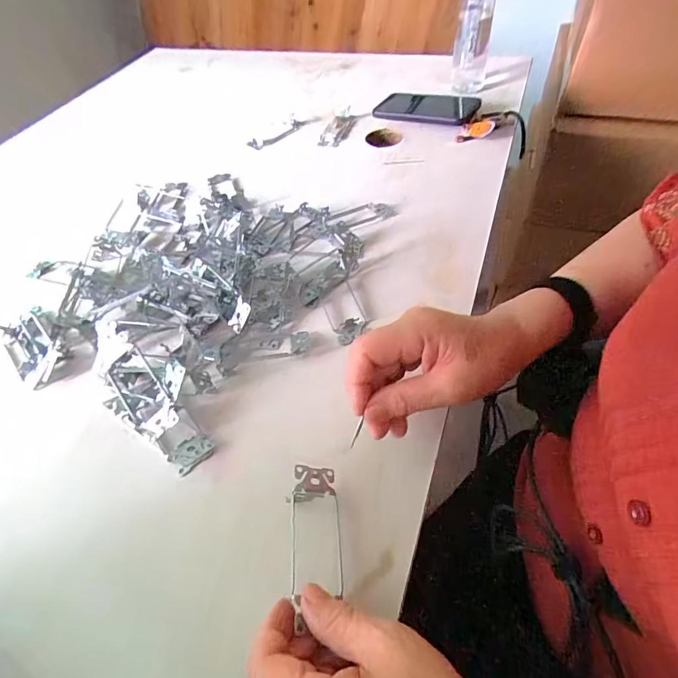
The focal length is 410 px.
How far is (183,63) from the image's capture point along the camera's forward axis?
902 millimetres

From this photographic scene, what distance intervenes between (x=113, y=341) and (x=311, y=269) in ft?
0.713

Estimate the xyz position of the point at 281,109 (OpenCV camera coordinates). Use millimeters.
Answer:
(-121, -481, 852)

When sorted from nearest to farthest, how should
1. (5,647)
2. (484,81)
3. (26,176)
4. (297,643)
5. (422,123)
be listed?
(297,643)
(5,647)
(422,123)
(484,81)
(26,176)

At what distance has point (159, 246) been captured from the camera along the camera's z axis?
1.751 ft

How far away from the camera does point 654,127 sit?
0.722 meters

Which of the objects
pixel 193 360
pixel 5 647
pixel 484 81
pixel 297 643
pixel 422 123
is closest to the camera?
pixel 297 643

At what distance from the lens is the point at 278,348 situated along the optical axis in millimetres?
411

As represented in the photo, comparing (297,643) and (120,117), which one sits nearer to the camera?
(297,643)

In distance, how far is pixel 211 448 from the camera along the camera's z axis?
0.344 meters

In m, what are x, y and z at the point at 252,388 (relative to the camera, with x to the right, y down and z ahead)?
(-0.083, 0.048, 0.389)

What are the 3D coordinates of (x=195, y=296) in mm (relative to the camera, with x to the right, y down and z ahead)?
(-153, -45, 435)

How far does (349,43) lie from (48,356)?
164.8cm

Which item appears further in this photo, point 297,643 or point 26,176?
point 26,176

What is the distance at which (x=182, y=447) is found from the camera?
0.343 meters

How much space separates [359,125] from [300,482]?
58.5cm

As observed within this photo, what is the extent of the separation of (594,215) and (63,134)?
114.2cm

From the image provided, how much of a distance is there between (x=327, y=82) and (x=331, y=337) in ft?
2.103

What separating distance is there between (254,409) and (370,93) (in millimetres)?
719

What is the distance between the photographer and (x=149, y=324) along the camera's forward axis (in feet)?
1.327

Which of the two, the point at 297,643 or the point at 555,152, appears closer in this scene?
the point at 297,643

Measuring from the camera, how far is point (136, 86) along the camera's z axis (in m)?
0.922

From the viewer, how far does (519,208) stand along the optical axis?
2.902 ft
